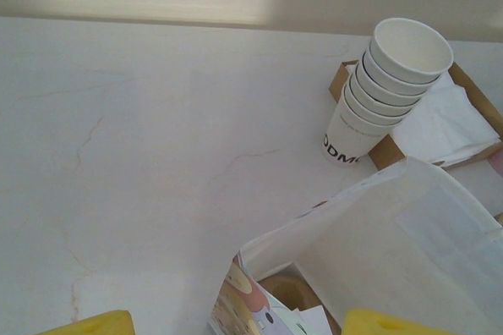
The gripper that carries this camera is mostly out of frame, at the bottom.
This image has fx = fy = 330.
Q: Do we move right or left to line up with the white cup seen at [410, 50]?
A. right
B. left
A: A
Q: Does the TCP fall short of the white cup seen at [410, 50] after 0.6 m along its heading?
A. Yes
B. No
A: B
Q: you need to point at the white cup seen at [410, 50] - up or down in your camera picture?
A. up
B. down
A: A
